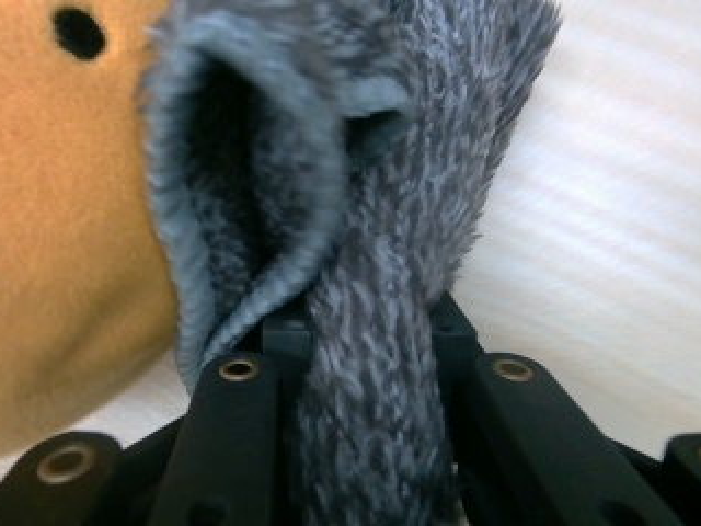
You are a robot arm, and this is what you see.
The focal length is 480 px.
1. What's the 3D distance the grey fuzzy sock at (371, 362) to the spot at (610, 104)? Tell me briefly.
approx 11.2 centimetres
2. How far does the camera sit from the grey fuzzy sock at (371, 362)? Tell me briefly.
The depth is 7.1 centimetres.
3. What's the camera depth reading for the spot at (79, 441)? Tell me briefly.
Looks like 5.9 centimetres.
4. Let me know how far beyond the spot at (476, 402) the spot at (651, 237) sits along the viewing direction. Tell me briefly.
The gap is 6.0 centimetres.
